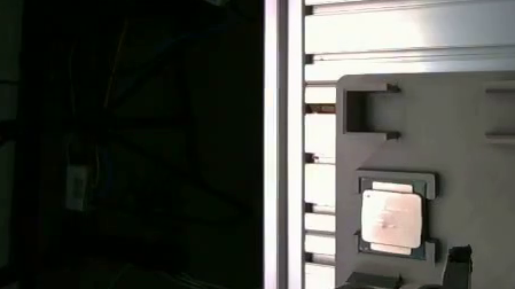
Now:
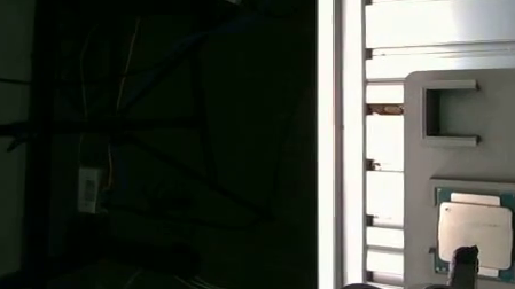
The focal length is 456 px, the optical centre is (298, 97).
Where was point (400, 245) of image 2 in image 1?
[333, 229]
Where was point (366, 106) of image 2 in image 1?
[305, 105]
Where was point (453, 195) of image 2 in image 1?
[374, 184]
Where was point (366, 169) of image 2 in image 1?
[305, 161]
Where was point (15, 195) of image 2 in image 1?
[3, 193]
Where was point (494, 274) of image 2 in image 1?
[407, 252]
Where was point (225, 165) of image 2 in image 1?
[209, 164]
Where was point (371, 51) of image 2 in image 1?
[311, 56]
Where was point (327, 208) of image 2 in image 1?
[271, 196]
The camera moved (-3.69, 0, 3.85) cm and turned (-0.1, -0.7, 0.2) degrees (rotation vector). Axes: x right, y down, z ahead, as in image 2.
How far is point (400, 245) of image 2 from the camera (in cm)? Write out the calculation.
Same point in image 1: (333, 229)
Lens distortion: small
With the camera's turn undone = (333, 229) rotated by (0.1, 0.7, -0.2) degrees = (339, 228)
Shift in x = 339 - 400 = -61 px
Pixels from centre = 339 - 298 = 41 px
Depth = (focal length * move right - pixels from centre * move ahead) / shift = (456 * (-3.69) - 41 * 3.85) / (-61) = (-1682.64 - 157.85) / (-61) = -1840.49 / (-61) = 30.2 cm
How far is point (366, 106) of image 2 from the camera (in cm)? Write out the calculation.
Same point in image 1: (305, 105)
Lens distortion: small
With the camera's turn undone = (305, 105) rotated by (0.1, 0.7, -0.2) degrees = (311, 104)
Shift in x = 311 - 366 = -55 px
Pixels from centre = 311 - 298 = 13 px
Depth = (focal length * move right - pixels from centre * move ahead) / shift = (456 * (-3.69) - 13 * 3.85) / (-55) = (-1682.64 - 50.05) / (-55) = -1732.69 / (-55) = 31.5 cm
